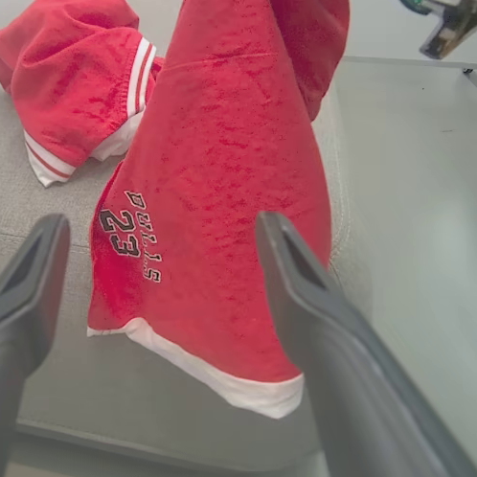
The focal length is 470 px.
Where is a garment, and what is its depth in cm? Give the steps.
Pixel: (76, 63)
Opposite edges: (15, 104), (147, 40)
Span in pixels = √((147 - 15)² + (104 - 40)²) = 147 px
True span ≈ 12.2 cm
Distance = focal length × true span / span in pixels = 470 × 12.2 / 147 = 39.0 cm
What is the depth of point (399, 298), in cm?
74.1
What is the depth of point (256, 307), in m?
0.248
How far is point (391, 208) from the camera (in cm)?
93.0
